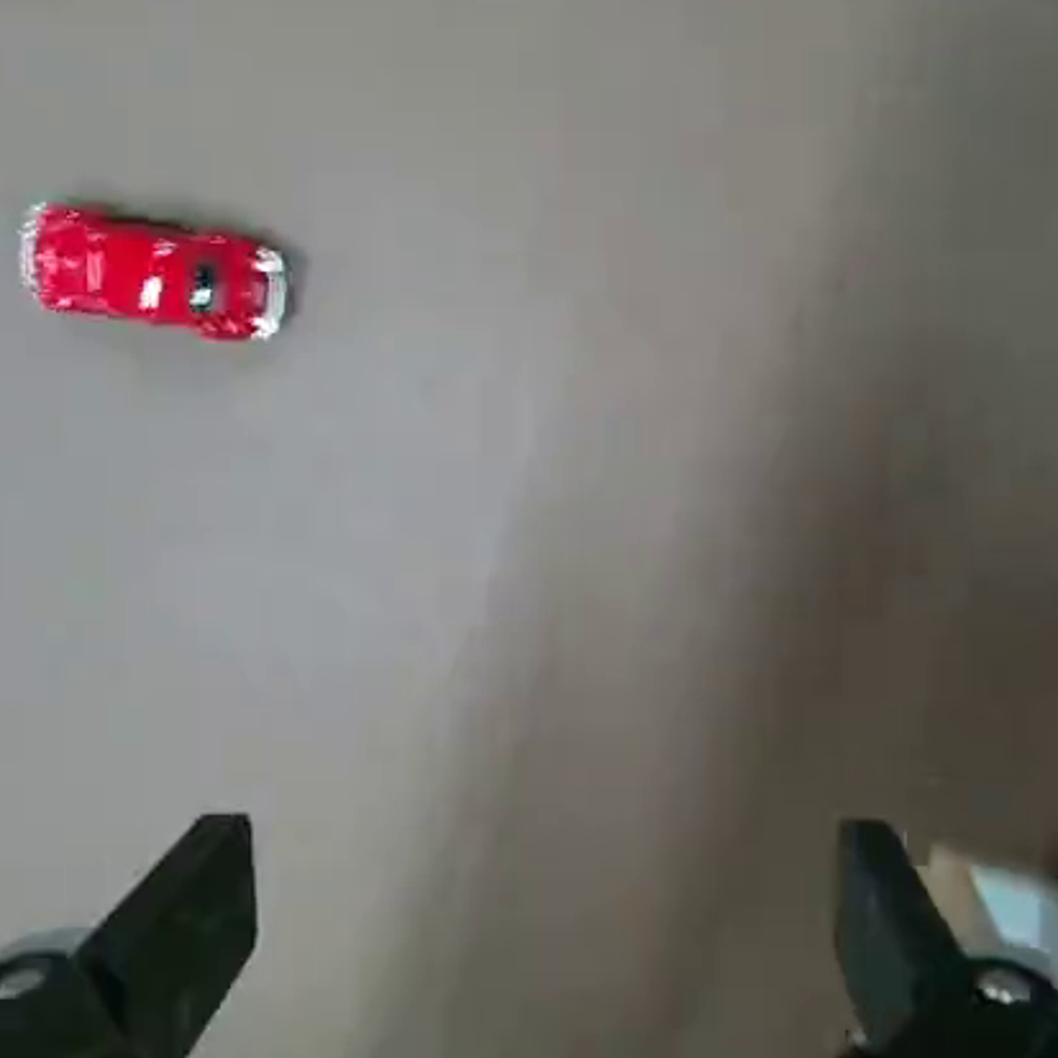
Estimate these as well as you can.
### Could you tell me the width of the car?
Close to 4.1 cm.

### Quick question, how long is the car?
11.9 cm end to end.

